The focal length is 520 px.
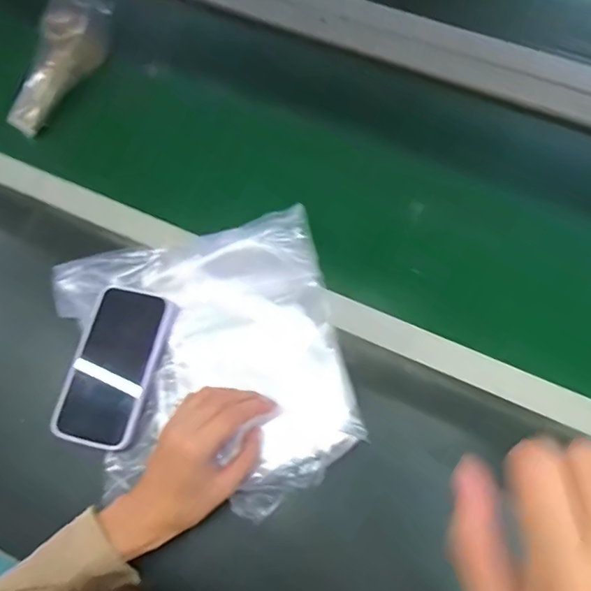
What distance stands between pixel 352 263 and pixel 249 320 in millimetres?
534

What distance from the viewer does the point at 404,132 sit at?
937 millimetres

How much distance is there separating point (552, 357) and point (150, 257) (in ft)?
2.60

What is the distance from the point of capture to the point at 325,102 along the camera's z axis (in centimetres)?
85.0

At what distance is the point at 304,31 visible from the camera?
30.92 inches

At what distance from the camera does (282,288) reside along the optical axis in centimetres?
50.7

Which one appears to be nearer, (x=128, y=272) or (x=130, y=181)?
(x=128, y=272)

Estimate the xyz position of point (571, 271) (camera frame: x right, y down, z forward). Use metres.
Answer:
(0.516, -0.045, 0.970)

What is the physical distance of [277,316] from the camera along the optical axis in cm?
50.8

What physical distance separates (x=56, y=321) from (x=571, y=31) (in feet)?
3.21

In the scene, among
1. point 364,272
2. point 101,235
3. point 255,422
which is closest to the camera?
point 255,422

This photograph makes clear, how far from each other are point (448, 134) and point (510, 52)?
16.7cm

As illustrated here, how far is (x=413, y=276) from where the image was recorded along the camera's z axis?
3.416ft

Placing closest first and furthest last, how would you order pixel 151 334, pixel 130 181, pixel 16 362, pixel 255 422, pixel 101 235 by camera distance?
pixel 255 422
pixel 151 334
pixel 101 235
pixel 130 181
pixel 16 362

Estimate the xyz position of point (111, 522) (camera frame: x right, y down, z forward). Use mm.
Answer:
(-148, 183, 418)

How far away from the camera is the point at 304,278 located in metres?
0.51

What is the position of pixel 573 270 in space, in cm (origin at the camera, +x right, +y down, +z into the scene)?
(51.9, -4.8, 96.8)

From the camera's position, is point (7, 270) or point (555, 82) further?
point (555, 82)

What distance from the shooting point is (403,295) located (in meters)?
1.04

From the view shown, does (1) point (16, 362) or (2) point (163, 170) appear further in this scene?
(1) point (16, 362)

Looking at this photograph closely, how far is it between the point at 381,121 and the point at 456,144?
158 mm

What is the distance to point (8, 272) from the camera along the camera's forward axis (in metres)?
0.70

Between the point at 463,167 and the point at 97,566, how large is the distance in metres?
0.87
